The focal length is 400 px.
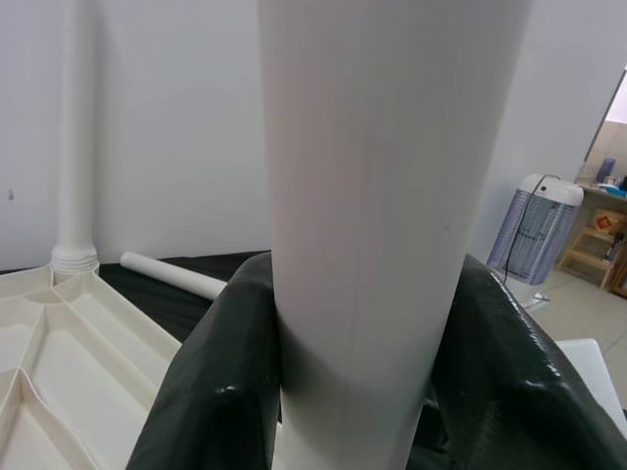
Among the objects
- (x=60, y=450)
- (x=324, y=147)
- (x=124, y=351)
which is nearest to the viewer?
(x=324, y=147)

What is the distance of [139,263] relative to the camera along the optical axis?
567 millimetres

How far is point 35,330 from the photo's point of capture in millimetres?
413

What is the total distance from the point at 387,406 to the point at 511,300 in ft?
0.093

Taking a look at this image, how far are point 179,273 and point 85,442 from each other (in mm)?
258

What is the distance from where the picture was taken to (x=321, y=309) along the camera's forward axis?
2.42 inches

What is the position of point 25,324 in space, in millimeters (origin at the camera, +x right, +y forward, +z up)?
(-309, 419, -96)

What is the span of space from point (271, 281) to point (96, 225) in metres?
0.579

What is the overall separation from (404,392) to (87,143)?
0.558 metres

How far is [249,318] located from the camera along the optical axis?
62 mm

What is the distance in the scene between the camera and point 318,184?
0.055 meters

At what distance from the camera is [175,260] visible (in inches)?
26.06

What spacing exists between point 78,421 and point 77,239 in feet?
0.928

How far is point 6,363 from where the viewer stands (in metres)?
0.371

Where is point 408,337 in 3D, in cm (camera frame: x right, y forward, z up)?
(1.4, 6.3, -1.6)

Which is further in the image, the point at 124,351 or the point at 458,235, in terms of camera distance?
the point at 124,351

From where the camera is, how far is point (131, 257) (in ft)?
1.891

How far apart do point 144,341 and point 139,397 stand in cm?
6.8

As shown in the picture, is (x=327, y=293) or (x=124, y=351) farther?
(x=124, y=351)

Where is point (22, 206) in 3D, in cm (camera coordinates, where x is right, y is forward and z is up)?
(-34.8, 46.7, 3.3)

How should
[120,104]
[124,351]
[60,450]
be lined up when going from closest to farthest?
[60,450] → [124,351] → [120,104]

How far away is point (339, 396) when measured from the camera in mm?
69

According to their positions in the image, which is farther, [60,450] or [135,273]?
[135,273]
